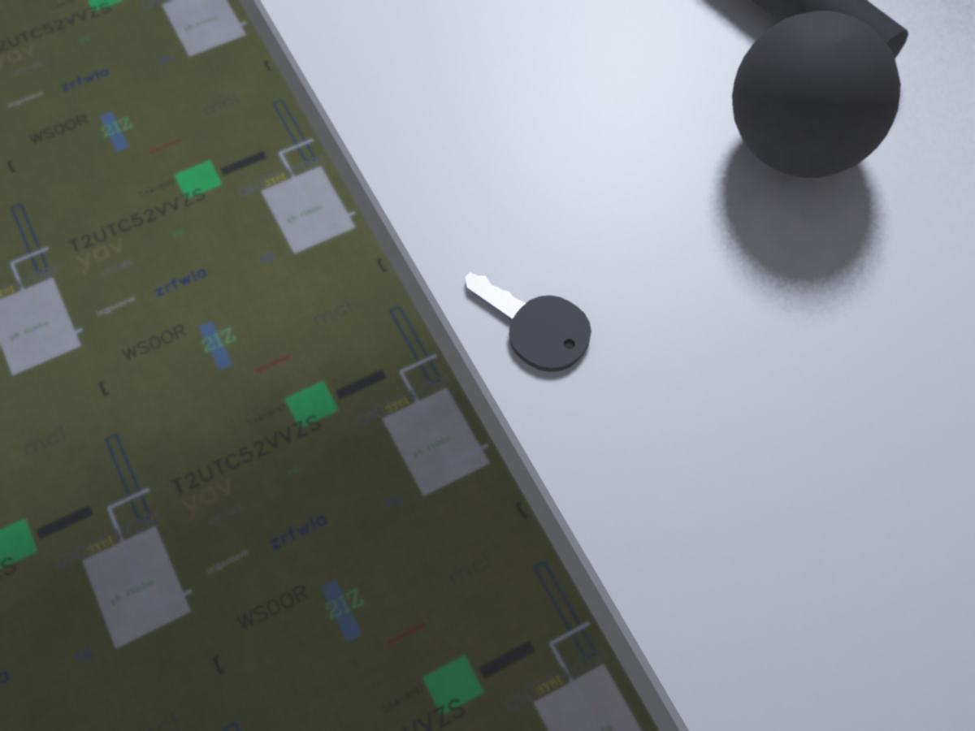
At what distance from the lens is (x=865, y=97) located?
0.361 meters

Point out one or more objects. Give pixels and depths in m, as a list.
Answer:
- key [538,326]: 0.374 m

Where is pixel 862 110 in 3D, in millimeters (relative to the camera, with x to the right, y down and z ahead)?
(123, -84, 362)

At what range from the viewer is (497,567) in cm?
121.9

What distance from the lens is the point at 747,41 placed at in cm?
43.5

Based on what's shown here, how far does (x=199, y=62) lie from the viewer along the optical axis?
1538mm

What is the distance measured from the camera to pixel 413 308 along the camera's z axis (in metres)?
1.364

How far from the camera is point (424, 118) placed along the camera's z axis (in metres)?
0.418

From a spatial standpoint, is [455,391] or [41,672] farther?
[455,391]

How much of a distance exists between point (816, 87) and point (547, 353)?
12.4cm

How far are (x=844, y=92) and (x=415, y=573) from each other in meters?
0.934

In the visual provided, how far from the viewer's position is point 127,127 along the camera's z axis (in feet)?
4.881

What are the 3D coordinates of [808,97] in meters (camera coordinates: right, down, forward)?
(0.105, -0.088, 0.361)

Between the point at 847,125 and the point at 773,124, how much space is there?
2.4cm

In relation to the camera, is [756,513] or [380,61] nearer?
[756,513]

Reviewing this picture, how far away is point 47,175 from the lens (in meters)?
1.452

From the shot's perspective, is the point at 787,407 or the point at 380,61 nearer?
the point at 787,407

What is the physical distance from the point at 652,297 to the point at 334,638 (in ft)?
2.917
